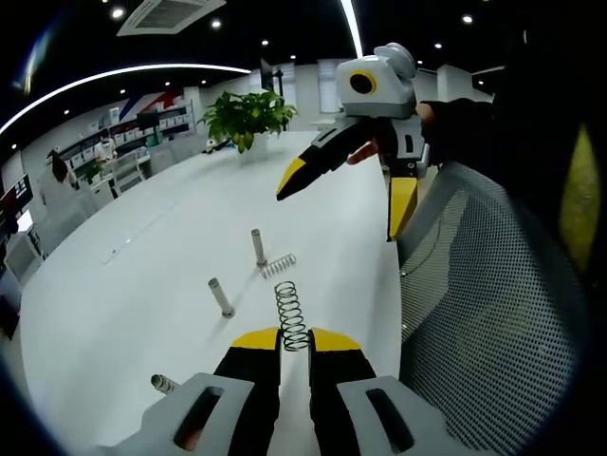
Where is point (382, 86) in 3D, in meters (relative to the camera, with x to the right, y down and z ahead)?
(0.076, -0.136, 0.134)

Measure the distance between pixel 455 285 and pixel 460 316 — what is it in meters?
0.04

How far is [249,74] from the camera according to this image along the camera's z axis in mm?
4515

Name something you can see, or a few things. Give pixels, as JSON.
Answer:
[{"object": "spring", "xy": [291, 310]}]

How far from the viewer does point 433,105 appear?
0.18 m

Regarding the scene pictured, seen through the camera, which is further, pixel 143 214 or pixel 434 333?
pixel 143 214

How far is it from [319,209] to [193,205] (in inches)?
13.48

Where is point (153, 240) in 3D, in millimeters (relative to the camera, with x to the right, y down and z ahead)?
(-328, 11, 363)

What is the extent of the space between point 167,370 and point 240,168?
73.7 centimetres

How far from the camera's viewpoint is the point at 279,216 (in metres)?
0.41

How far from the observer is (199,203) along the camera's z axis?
1.632 feet

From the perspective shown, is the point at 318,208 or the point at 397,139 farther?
the point at 318,208

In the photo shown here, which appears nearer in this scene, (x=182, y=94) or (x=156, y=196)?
(x=156, y=196)

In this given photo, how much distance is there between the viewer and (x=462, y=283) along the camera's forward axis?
157 millimetres

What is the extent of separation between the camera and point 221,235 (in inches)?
14.29

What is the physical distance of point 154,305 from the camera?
22.5cm

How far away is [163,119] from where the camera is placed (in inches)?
154.68

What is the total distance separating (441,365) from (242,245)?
1.092 ft
